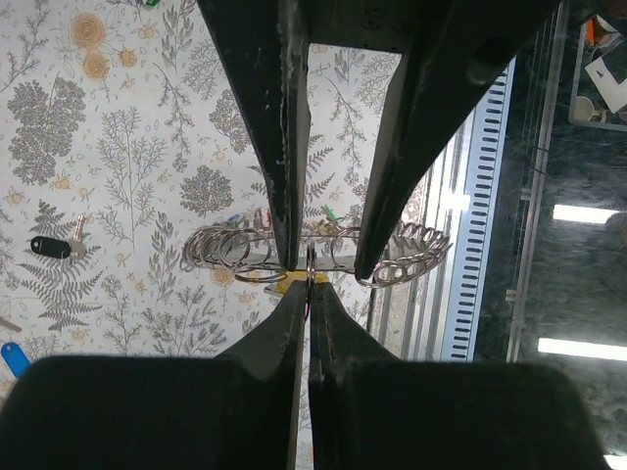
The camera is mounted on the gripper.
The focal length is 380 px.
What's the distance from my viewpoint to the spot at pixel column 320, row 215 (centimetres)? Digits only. 45.3
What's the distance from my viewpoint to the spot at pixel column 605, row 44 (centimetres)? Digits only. 45.0
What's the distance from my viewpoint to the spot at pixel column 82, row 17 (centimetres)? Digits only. 43.6
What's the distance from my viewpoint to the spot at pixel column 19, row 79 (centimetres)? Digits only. 43.9
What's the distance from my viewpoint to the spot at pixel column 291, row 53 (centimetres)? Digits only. 8.1
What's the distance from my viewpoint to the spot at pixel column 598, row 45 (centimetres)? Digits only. 44.9
